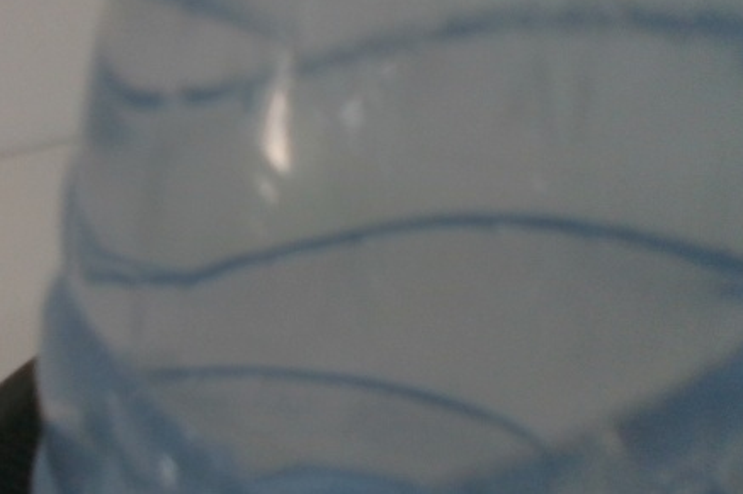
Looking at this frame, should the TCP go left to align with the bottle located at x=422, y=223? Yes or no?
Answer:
no
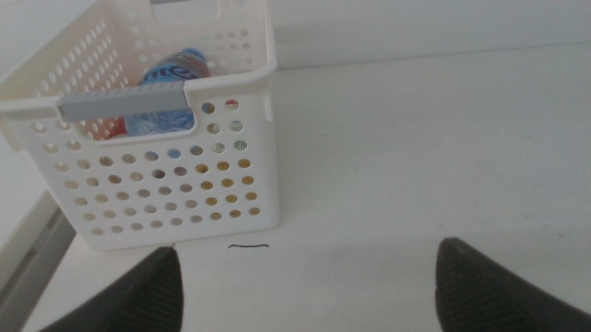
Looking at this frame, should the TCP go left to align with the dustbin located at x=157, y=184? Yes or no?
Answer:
yes
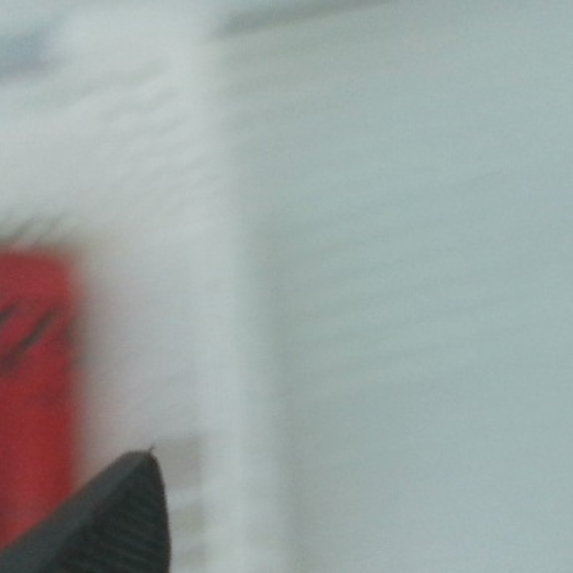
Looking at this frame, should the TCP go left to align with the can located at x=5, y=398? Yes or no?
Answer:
yes
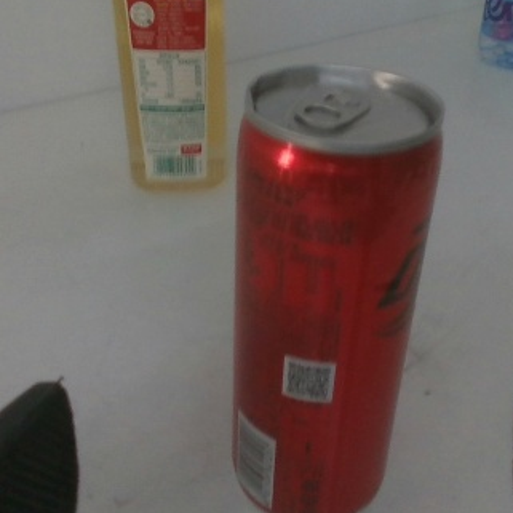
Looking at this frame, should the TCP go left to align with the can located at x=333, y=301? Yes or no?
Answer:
no
